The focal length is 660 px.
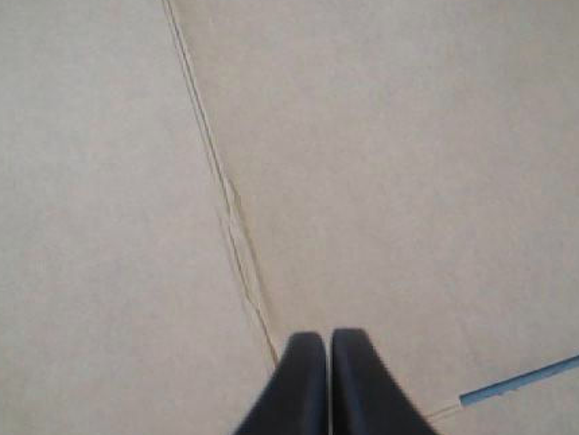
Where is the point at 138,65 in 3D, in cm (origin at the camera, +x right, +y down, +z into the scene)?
(-7.5, -7.6, 33.4)

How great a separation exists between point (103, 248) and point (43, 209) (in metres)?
0.035

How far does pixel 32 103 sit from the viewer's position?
33.0 cm

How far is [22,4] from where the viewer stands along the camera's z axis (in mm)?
353

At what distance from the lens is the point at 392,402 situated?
90 mm

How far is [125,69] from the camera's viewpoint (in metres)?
0.333

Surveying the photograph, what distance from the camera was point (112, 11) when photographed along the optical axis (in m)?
0.347

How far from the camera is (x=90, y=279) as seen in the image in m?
0.293

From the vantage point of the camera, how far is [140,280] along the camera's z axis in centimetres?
29.1

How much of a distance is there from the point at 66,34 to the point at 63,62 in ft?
0.056

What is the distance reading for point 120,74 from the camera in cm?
33.2

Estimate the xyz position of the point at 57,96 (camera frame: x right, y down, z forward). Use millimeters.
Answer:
(-112, -59, 330)

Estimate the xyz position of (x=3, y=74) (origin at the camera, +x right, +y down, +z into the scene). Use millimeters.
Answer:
(-141, -71, 338)

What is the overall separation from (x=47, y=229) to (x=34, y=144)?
0.148 feet

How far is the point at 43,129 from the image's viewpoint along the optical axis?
1.060 ft

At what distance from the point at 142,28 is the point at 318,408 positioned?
0.291 meters
